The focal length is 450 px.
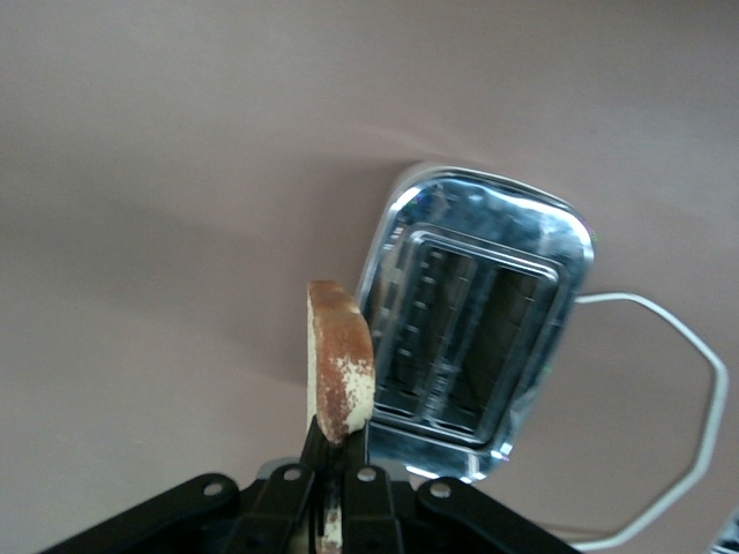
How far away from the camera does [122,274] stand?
0.53 meters

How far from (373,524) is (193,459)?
0.59 metres

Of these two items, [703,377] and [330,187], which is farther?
[703,377]

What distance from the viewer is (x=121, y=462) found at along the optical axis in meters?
0.60

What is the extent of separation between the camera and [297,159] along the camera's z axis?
0.48 meters

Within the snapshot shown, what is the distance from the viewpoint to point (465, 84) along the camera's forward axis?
0.45 m

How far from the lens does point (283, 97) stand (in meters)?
0.46

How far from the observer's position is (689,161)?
0.46m

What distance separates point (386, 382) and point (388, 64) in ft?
1.03

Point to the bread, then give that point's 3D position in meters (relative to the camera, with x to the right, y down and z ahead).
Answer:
(338, 373), at (-0.010, 0.030, 0.140)

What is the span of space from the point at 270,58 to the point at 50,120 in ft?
0.83

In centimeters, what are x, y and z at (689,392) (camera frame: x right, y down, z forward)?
(38.5, 13.9, 53.7)

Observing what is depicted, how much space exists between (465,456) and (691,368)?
344 mm

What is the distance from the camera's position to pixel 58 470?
61.1cm

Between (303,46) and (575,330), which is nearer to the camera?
(303,46)

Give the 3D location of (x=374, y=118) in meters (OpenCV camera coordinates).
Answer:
(0.002, -0.167, 0.465)

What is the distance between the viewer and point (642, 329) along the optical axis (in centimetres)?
51.7
